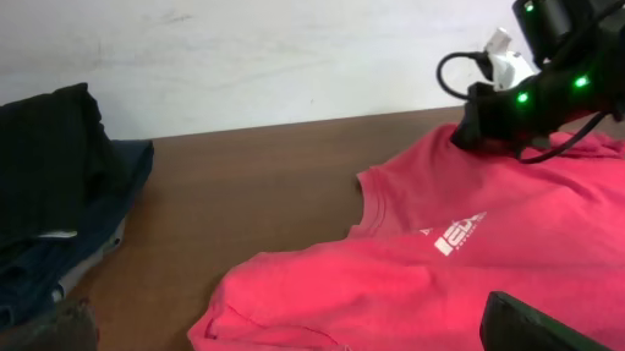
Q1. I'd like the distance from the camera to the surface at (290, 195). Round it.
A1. 45cm or so.

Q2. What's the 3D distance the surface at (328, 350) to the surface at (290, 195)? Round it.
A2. ~21cm

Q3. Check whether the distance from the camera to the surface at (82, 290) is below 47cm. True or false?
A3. True

